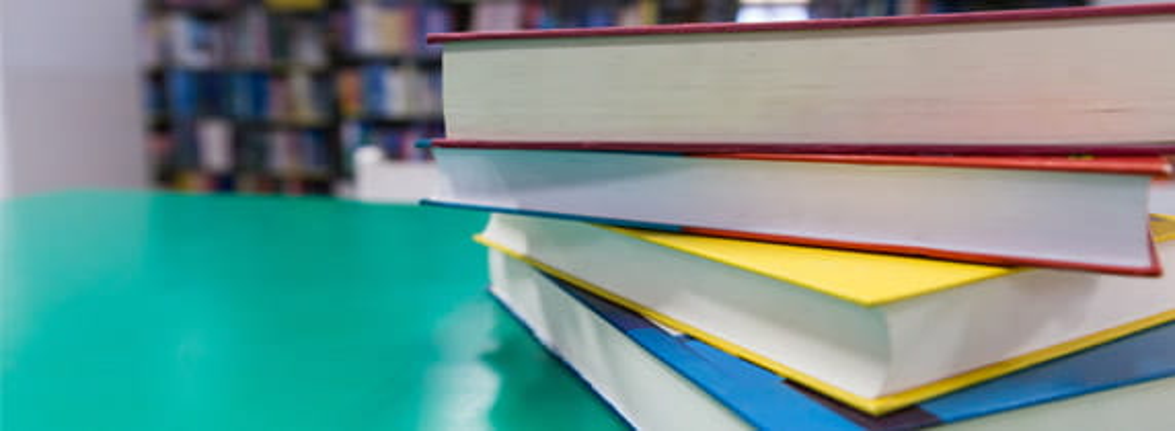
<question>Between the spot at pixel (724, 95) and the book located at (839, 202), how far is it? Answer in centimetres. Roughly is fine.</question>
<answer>They're about 5 cm apart.</answer>
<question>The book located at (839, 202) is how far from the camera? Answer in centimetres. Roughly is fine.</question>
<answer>Around 33 cm.</answer>
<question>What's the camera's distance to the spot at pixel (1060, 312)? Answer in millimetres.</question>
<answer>It's about 316 mm away.</answer>
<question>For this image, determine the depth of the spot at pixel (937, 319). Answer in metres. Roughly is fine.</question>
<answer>Looks like 0.28 m.</answer>
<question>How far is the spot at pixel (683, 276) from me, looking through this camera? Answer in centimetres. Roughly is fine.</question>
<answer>The spot at pixel (683, 276) sits about 35 cm away.</answer>
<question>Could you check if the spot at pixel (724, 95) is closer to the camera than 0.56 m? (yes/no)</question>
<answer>Yes</answer>
